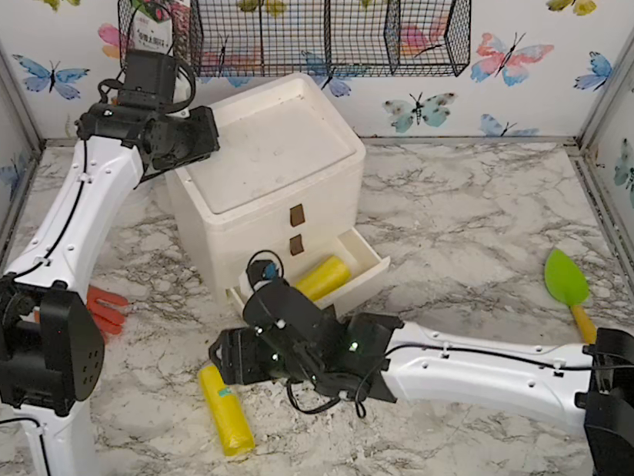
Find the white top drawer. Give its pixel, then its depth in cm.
(295, 212), 85.5 cm
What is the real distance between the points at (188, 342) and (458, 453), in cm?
44.3
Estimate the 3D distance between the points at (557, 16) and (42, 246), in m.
0.96
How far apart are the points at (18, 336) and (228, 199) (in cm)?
35.7
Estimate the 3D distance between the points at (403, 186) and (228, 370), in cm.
59.2
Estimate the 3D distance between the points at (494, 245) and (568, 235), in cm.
14.7
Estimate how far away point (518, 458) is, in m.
0.83
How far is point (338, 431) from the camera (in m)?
0.86
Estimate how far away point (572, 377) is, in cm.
46.6
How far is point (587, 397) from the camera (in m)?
0.45
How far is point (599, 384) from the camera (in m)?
0.49
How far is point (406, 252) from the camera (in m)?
1.06
